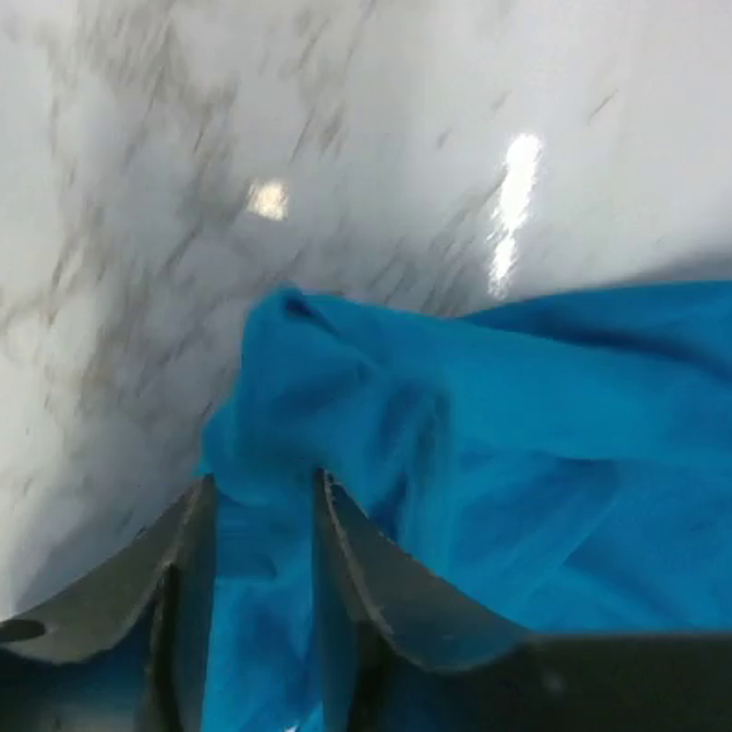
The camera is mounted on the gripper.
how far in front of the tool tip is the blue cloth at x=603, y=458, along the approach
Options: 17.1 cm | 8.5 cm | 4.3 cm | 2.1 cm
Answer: 8.5 cm
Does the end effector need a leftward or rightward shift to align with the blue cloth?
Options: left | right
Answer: right
